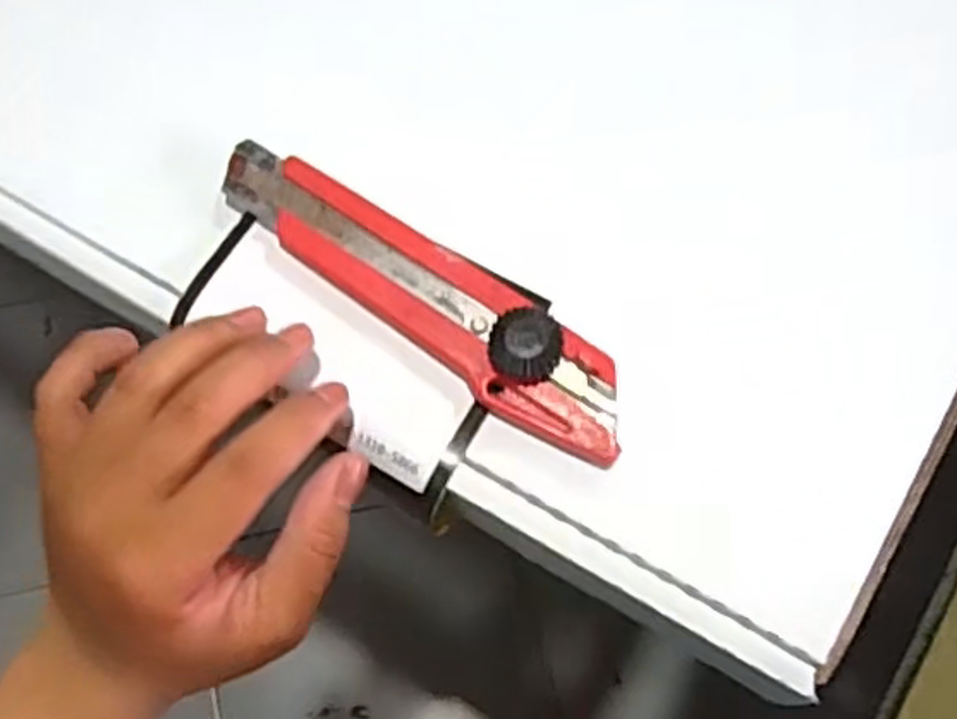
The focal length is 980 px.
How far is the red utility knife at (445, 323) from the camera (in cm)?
30.1
